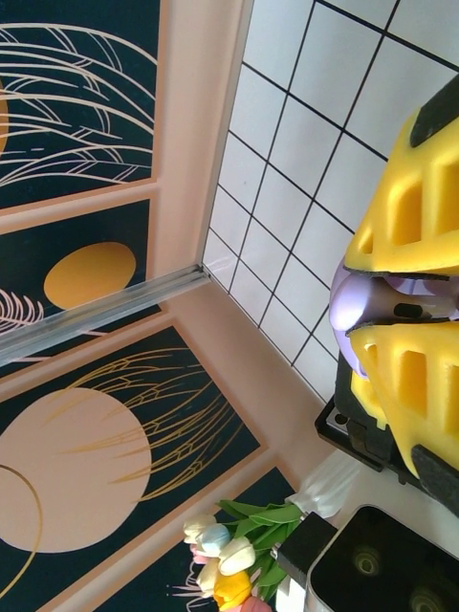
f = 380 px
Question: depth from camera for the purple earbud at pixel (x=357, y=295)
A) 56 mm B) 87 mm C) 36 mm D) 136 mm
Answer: B

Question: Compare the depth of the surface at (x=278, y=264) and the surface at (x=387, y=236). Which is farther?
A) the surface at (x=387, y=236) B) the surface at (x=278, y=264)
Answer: B

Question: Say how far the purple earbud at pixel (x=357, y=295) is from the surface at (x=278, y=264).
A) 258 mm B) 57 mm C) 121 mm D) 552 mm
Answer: D

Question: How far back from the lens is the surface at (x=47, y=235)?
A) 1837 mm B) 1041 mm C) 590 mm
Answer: C

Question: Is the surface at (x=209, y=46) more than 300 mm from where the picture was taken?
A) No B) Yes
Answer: B

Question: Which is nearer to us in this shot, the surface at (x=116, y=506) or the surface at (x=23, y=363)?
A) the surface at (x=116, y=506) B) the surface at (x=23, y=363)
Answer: A

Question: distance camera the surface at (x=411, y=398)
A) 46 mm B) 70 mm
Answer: B

